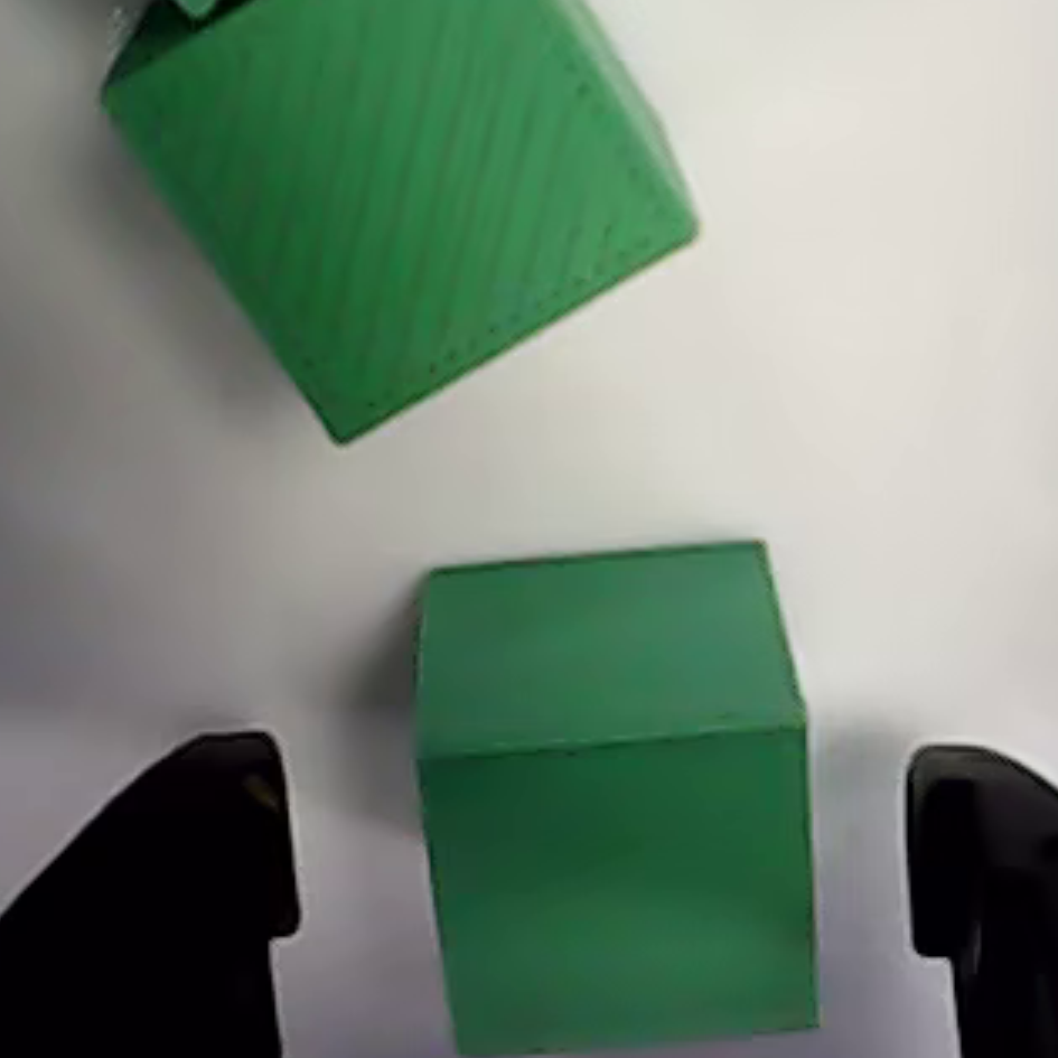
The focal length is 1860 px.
**Let me know whether the cube near (609, 703) exceeds 0.87 centimetres in width. Write 1 for yes and 0 for no.**
1

**longest dimension the cube near (609, 703)
(in centimetres)**
3.0 centimetres

**Where along the depth axis is the cube near (609, 703), counting from the camera (centimetres)?**
10.1 centimetres

